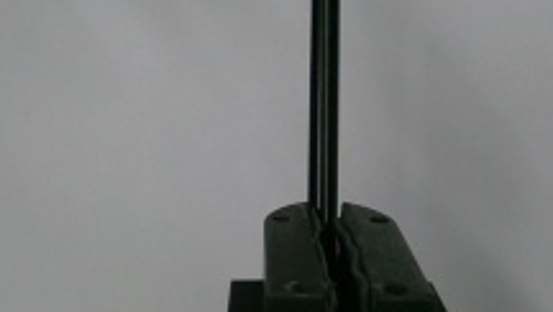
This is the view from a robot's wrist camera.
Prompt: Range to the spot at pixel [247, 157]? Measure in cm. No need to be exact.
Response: 19

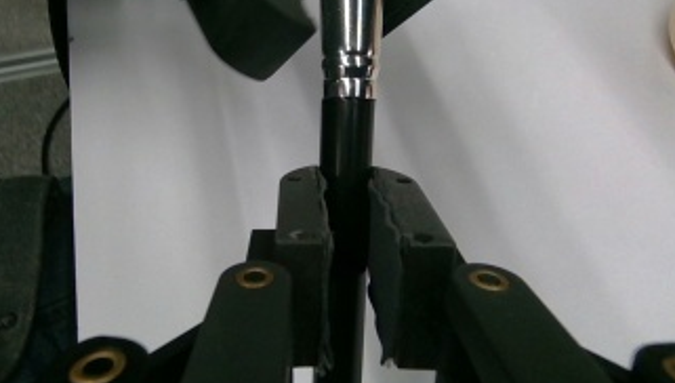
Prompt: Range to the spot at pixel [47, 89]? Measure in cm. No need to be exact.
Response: 88

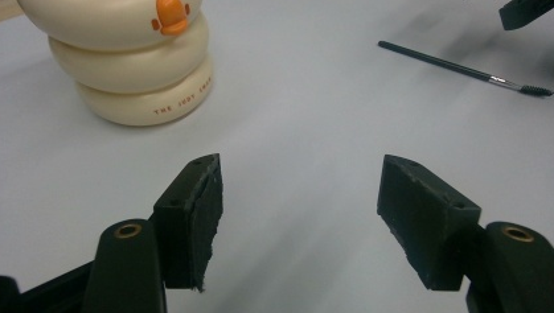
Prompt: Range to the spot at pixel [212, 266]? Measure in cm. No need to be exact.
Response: 17

